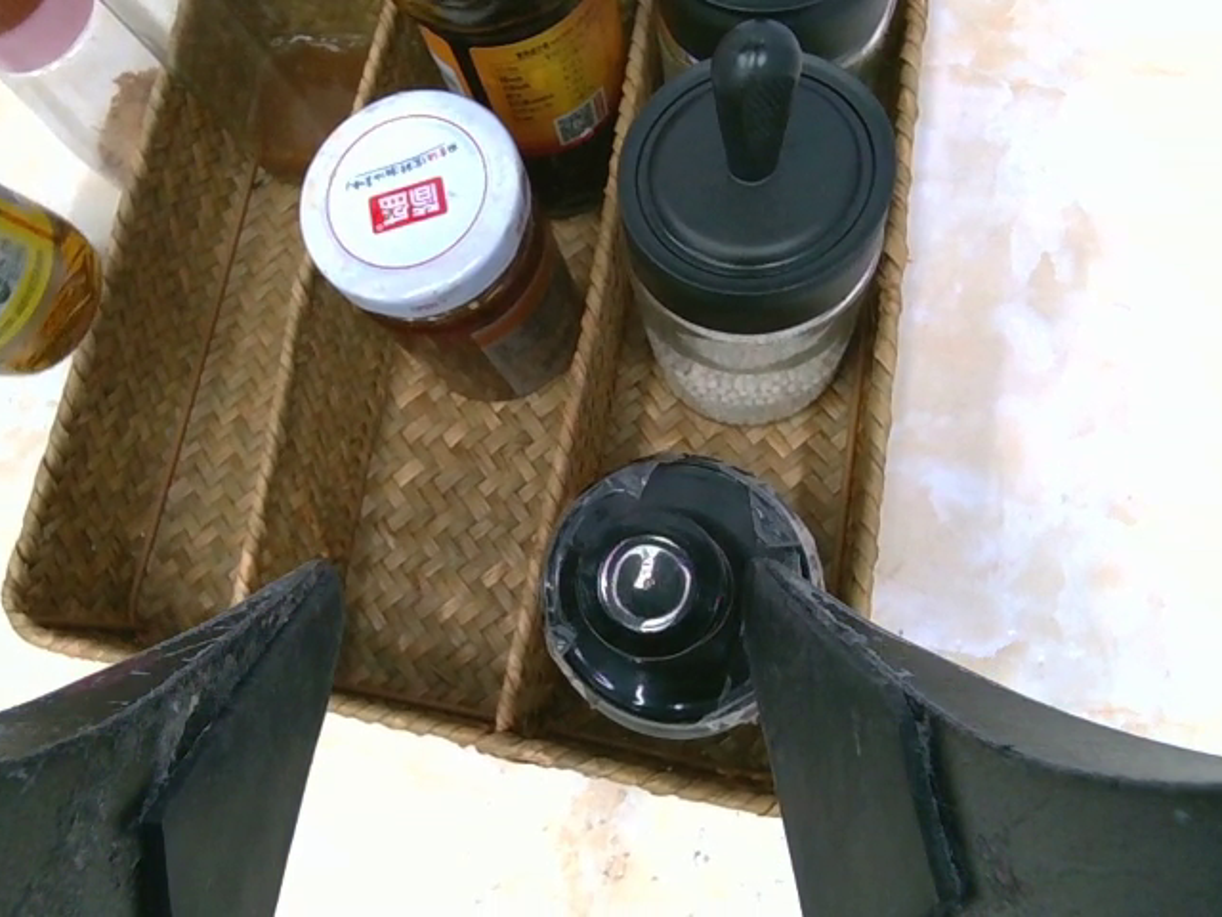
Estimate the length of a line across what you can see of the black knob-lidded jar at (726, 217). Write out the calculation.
Actual size ≈ 5.8 cm
Opposite edges: (622, 198), (881, 246)
Apparent size = √((881 - 622)² + (246 - 198)²) = 263 px
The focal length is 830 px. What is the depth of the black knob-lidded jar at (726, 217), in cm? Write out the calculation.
Depth = focal length × actual size / apparent size = 830 × 5.8 / 263 = 18.3 cm
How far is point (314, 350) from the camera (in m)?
0.27
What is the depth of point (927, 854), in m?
0.08
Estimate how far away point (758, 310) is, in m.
0.19
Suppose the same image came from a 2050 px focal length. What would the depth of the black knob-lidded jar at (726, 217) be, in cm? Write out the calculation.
Depth = focal length × actual size / apparent size = 2050 × 5.8 / 263 = 45.2 cm
